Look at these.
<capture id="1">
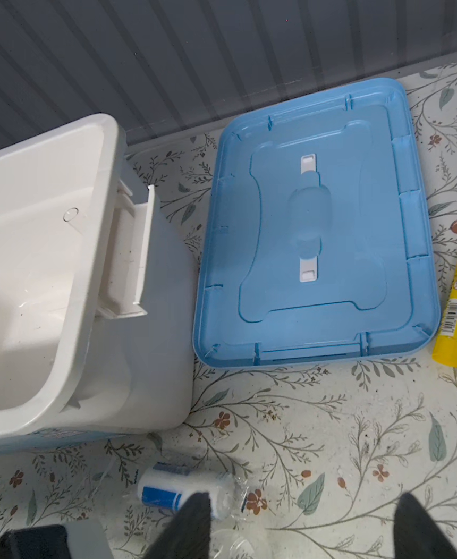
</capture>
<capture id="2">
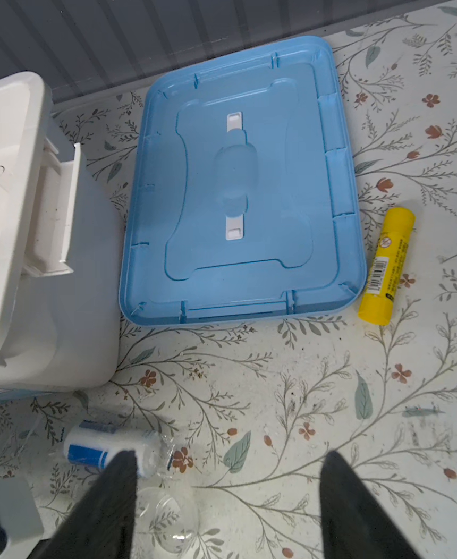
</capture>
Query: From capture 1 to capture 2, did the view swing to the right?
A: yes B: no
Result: A
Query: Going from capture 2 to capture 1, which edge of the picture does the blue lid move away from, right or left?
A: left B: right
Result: A
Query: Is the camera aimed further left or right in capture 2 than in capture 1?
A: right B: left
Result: A
